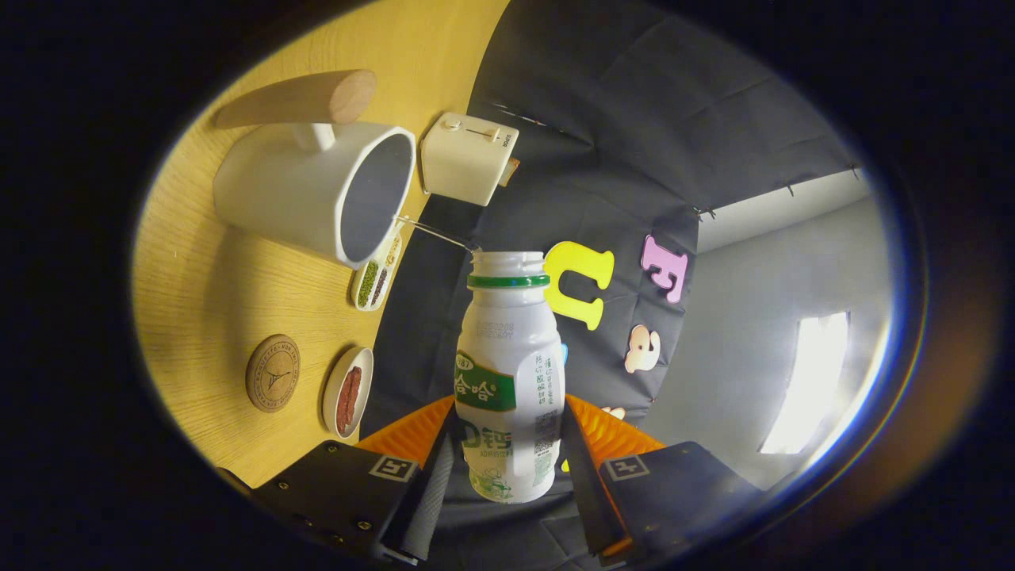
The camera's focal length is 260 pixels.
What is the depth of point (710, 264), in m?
2.128
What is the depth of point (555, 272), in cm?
99.5
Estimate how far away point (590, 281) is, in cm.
105.3
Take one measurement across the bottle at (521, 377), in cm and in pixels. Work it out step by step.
True size ≈ 5.0 cm
Edges: (454, 377), (564, 377)
Apparent size = 564 − 454 = 110 px
